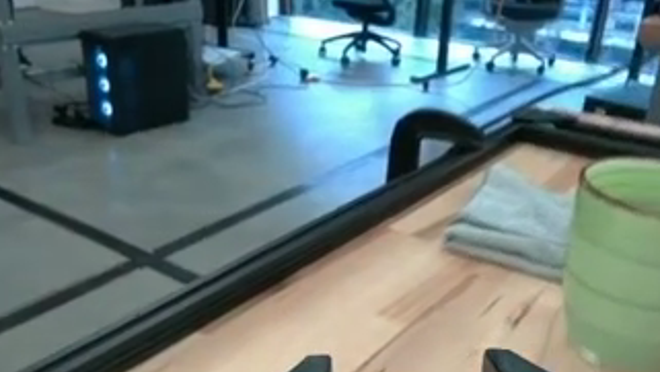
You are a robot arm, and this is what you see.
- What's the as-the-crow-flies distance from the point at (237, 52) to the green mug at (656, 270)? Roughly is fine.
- It comes to 471 centimetres.
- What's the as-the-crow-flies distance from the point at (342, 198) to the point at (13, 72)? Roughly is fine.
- It comes to 173 centimetres.
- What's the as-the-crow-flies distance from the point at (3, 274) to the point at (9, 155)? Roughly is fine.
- It comes to 123 centimetres.
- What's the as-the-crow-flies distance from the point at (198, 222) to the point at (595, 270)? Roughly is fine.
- It comes to 231 centimetres.
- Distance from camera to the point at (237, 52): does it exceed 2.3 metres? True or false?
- True
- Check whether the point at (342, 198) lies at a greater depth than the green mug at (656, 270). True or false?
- True
